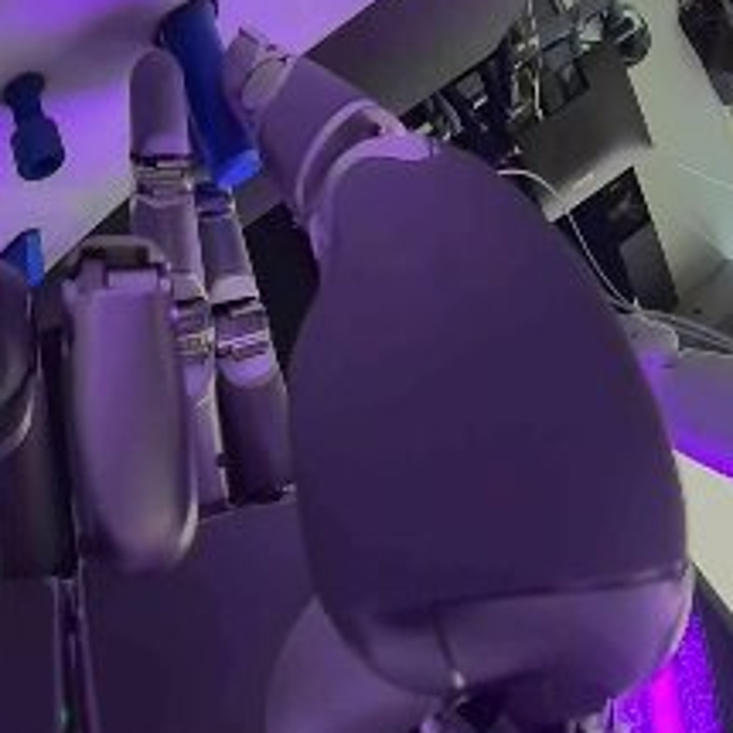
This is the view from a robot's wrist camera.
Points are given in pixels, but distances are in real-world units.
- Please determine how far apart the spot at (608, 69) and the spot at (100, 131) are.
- 160.1 centimeters
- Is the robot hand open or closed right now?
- It is partly closed, with the thumb and a finger on either side of an object.
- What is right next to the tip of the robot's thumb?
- A blue cylindrical peg is right next to the tip of the thumb.
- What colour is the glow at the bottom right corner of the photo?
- Bright purple and magenta
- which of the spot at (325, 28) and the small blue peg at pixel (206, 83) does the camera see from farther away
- the spot at (325, 28)
